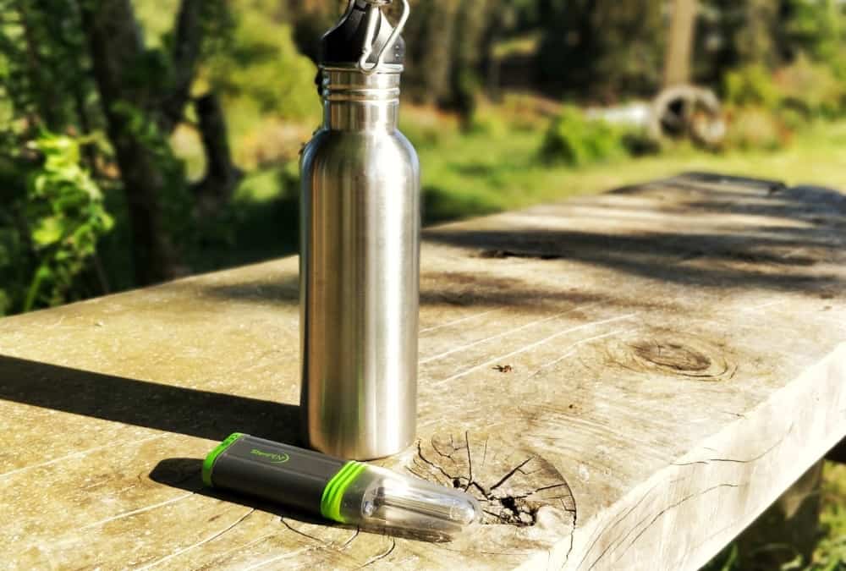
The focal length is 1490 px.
Question: Estimate the true distance between the surface at <338, 87> and the silver bottle body at <360, 269>. I need it in centimetres.
Answer: Roughly 10.1 centimetres in a straight line.

Question: Estimate the true distance between the steripen uv water purifier at <337, 488> and the surface at <229, 332>. I need it in centimetres.
Answer: Roughly 29.8 centimetres in a straight line.

Question: Estimate the true distance between the surface at <647, 458> and the surface at <235, 463>. I need it in centimetres.
Answer: Roughly 23.5 centimetres in a straight line.

Question: From where this photo was taken, how far away is the steripen uv water purifier in centimetres?
Answer: It's roughly 78.1 centimetres from the lens.

Question: What distance is the silver bottle body from the camera at in centimetres?
Answer: 83.0 centimetres from the camera.

